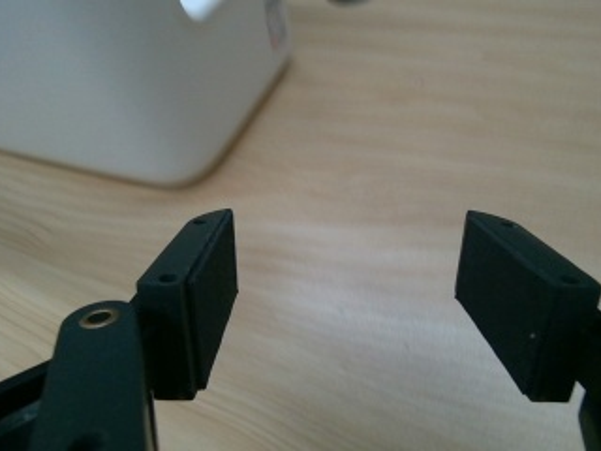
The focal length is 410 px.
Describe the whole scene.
Two black gripper jaws are held apart over a light wooden-looking surface, with nothing between them. Part of a white container with a rounded corner is at the upper left. A small part of something dark and blurry shows at the top edge.

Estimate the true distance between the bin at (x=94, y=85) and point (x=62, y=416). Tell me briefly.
About 184 mm.

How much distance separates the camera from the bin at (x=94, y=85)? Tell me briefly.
It's about 195 mm away.

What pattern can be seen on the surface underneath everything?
It has a light wood-grain pattern with streaky lines.

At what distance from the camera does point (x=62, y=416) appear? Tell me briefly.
Maybe 50 mm.

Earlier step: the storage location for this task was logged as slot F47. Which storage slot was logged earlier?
Slot F47

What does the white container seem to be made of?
It seems to be made of smooth plastic.

